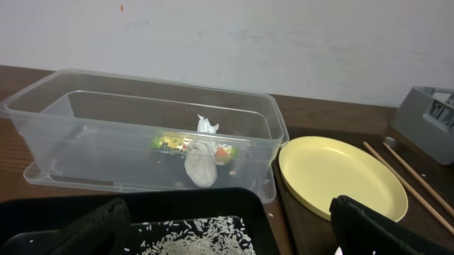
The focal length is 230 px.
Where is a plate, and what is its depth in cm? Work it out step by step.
Position in the image: (330, 170)
Opposite edges: (283, 177), (398, 180)
Size in the image = √((398 - 283)² + (180 - 177)²) = 115 px
Actual size ≈ 17.7 cm
Distance = focal length · actual size / size in the image = 230 · 17.7 / 115 = 35.4 cm
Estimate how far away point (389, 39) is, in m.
0.565
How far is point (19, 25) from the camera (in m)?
0.523
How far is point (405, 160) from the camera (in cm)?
43.1
